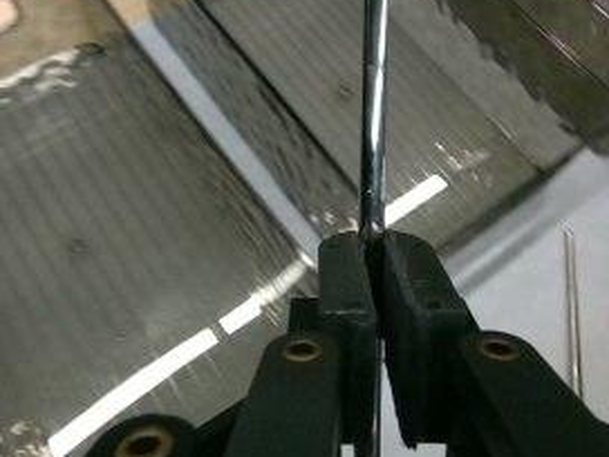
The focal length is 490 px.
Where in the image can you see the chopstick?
(372, 104)

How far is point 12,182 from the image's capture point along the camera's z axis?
28.2 centimetres

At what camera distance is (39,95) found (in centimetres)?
30.8

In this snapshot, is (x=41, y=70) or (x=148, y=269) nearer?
(x=148, y=269)

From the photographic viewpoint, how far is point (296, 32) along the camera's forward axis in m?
0.346

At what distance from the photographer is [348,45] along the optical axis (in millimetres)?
344

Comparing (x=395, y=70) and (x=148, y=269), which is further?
(x=395, y=70)

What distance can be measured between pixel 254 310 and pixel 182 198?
3.10 inches

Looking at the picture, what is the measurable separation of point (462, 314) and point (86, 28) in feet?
1.048

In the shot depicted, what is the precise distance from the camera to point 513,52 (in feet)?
0.928

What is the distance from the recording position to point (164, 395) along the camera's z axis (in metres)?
0.239

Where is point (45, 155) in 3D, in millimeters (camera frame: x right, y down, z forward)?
(-150, -42, 290)

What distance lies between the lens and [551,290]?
279 mm

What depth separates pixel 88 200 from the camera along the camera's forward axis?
28.0 cm

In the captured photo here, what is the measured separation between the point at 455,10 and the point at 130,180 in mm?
225

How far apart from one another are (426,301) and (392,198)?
0.731 feet

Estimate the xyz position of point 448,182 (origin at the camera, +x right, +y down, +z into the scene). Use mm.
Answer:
(91, -29, 303)

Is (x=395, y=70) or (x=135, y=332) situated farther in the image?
(x=395, y=70)
